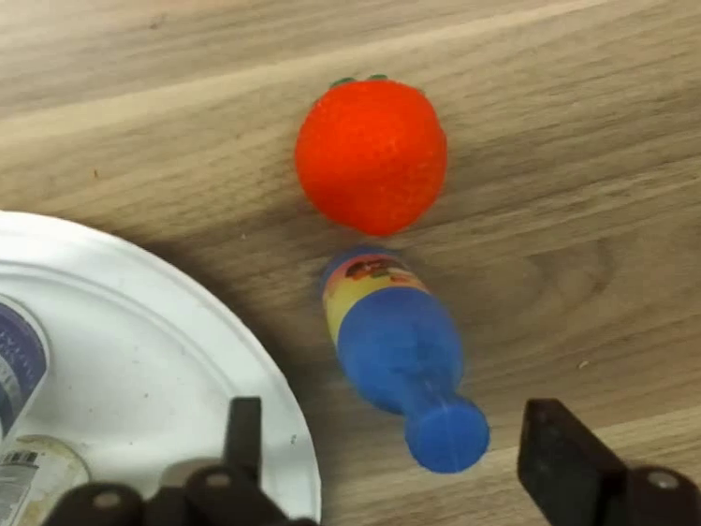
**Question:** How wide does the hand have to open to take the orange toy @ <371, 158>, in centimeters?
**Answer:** 4.4 cm

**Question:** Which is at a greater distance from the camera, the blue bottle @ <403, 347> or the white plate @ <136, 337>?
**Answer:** The white plate

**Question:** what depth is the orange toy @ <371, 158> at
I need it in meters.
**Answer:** 0.187 m

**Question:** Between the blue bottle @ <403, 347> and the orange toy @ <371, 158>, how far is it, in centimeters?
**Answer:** 5.5 cm

